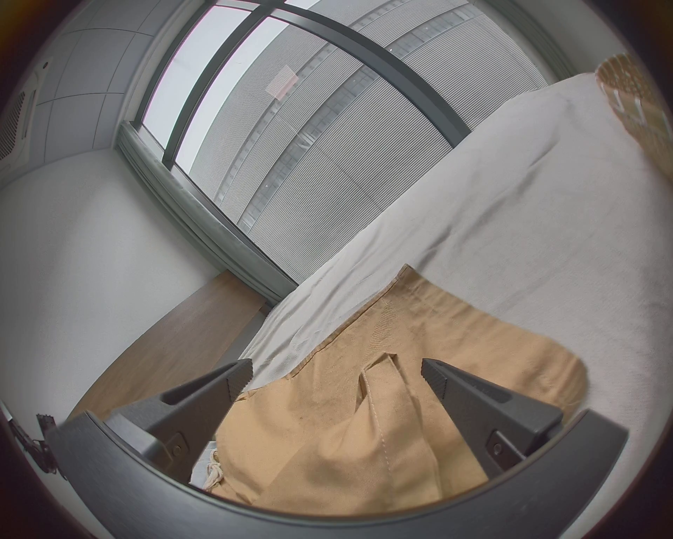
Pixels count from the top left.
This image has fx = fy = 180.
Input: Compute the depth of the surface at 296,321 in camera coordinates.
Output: 0.560 meters.
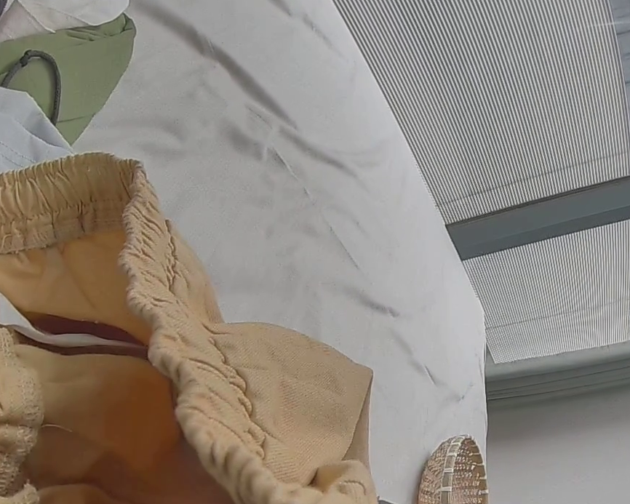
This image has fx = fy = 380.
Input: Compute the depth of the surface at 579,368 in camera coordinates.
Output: 1.563 meters.
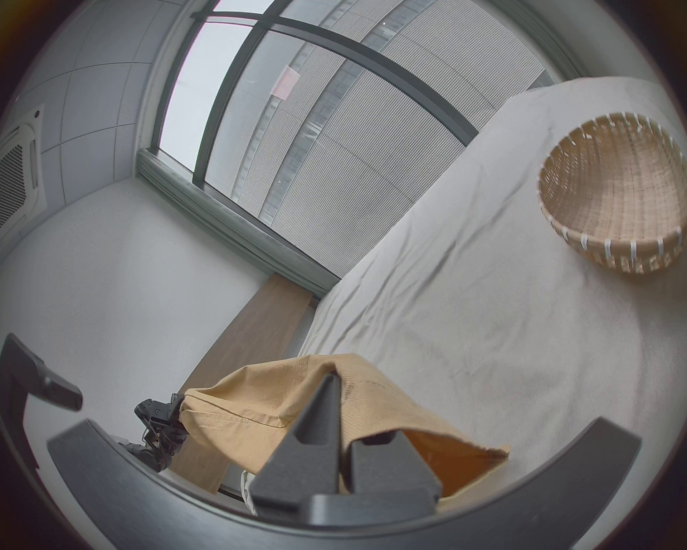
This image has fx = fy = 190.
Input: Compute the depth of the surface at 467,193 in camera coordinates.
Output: 0.526 meters.
